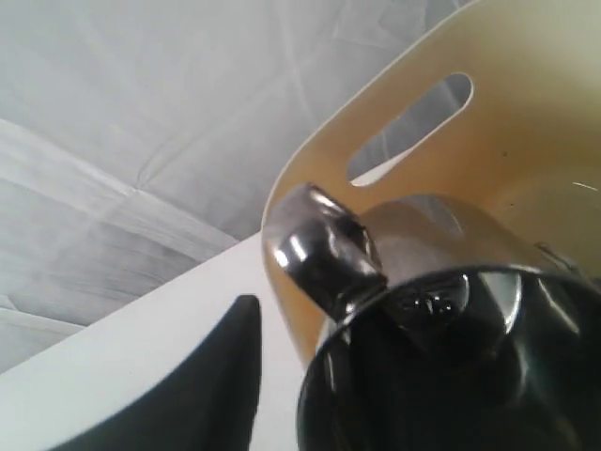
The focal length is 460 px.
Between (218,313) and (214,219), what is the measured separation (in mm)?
125

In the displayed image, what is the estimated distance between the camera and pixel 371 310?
10.2cm

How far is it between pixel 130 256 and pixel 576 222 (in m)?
0.43

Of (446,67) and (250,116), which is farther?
(250,116)

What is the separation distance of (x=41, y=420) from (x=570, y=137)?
51.2 centimetres

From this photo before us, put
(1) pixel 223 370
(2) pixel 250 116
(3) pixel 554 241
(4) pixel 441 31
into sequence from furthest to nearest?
(2) pixel 250 116
(3) pixel 554 241
(4) pixel 441 31
(1) pixel 223 370

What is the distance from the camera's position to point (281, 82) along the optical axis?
36.7 centimetres

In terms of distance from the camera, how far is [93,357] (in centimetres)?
45.9

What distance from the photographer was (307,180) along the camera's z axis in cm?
22.1

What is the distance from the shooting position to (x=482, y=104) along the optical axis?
0.24 metres

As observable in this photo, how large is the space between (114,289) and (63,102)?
0.29m

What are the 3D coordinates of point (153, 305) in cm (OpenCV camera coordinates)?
(-14.0, 9.7, 44.6)

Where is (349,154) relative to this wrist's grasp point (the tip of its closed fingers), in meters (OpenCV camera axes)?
(0.023, -0.056, 0.106)

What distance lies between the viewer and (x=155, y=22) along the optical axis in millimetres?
309

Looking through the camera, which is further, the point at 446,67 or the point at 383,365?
the point at 446,67

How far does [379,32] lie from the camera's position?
0.35 m

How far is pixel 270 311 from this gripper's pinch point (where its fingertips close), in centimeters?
25.3

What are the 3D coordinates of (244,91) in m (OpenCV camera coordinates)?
(-0.043, -0.090, 0.368)

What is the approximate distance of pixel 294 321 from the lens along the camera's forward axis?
0.581 ft

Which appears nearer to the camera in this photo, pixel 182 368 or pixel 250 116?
pixel 182 368

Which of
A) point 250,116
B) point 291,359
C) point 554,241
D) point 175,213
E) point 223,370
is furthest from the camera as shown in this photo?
point 175,213

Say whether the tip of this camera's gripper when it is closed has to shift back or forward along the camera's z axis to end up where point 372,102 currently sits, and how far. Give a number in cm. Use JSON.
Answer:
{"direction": "forward", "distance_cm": 9.5}

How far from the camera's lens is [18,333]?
23.46 inches

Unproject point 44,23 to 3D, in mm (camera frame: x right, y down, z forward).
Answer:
(-161, -115, 296)

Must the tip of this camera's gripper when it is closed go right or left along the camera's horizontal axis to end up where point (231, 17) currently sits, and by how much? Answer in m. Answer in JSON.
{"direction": "left", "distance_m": 0.048}

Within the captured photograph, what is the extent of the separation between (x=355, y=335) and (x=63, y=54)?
30.0 centimetres

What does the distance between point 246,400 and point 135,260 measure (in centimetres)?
46.3
